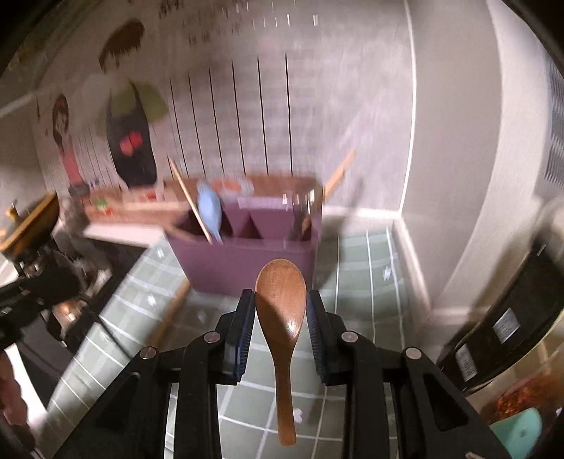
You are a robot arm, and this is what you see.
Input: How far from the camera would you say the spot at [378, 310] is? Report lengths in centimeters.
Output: About 24.5 centimeters from the camera.
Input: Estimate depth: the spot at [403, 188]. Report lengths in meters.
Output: Roughly 0.305 meters.
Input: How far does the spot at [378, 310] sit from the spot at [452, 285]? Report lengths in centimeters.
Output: They're about 10.7 centimeters apart.
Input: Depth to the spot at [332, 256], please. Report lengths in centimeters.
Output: 33.8 centimeters, roughly.
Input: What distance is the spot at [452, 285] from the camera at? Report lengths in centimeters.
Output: About 15.7 centimeters from the camera.
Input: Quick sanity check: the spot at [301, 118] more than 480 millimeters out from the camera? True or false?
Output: False.
